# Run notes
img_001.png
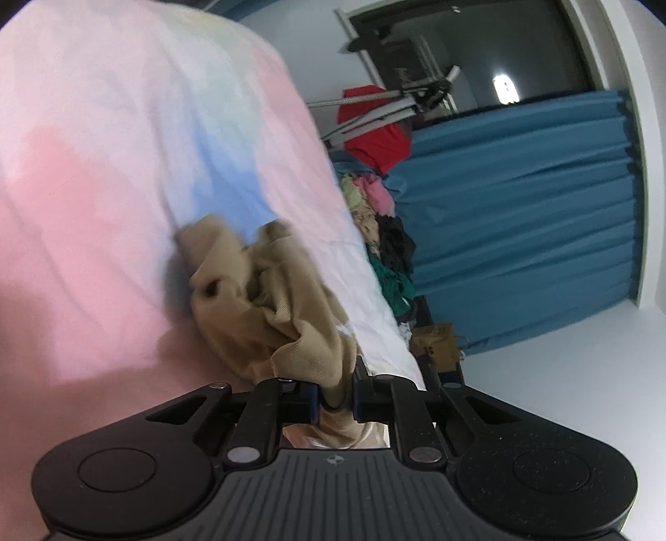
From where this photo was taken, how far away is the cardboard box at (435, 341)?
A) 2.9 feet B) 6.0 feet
B)

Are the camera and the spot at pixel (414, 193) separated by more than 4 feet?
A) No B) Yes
B)

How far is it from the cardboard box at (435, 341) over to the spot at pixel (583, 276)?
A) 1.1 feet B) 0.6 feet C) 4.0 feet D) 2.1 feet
C)

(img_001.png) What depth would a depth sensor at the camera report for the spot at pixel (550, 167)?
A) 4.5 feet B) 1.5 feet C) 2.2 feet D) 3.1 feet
A)

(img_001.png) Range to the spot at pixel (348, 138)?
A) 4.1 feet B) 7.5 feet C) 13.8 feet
A)

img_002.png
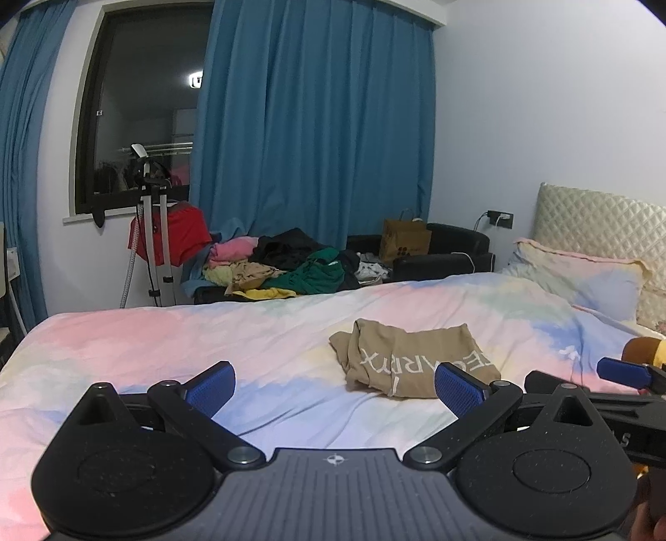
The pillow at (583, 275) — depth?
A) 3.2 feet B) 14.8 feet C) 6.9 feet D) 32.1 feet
A)

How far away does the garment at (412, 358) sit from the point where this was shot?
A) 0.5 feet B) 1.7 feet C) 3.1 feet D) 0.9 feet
B)

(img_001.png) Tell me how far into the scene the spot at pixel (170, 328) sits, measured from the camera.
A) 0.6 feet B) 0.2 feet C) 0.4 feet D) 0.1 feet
A)

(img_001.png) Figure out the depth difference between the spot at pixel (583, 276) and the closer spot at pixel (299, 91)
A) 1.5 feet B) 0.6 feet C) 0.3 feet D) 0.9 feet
D)

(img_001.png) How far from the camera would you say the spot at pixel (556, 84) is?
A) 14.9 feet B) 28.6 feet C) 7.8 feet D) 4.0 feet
D)

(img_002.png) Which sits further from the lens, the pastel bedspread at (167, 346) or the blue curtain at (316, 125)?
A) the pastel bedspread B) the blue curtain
B)

